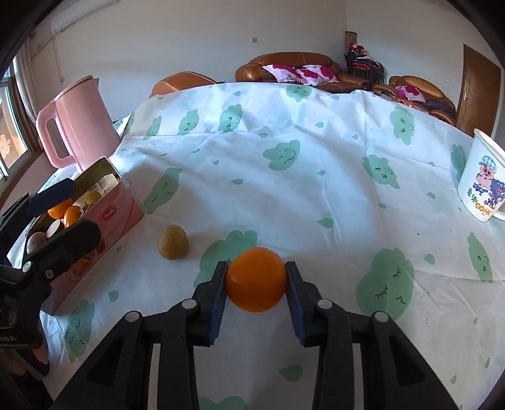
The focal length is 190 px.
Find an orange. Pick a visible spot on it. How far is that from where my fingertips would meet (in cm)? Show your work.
Where the fingertips would meet: pixel (256, 270), depth ~ 12.9 cm
Orange: pixel (256, 276), depth ~ 9.7 cm
Forward = object depth - fingertip depth = 9.7 - 12.9 = -3.2 cm
Right of the fingertips ~ 0.0 cm
Down from the fingertips ~ -0.6 cm
Straight-line distance = sqrt(forward**2 + right**2 + down**2) = sqrt((-3.2)**2 + 0.0**2 + (-0.6)**2) = 3.3 cm
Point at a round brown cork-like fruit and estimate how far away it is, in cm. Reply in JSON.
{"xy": [172, 242], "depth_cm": 13.3}
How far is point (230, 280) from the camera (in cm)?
10.1
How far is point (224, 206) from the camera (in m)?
0.179
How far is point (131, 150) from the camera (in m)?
0.299
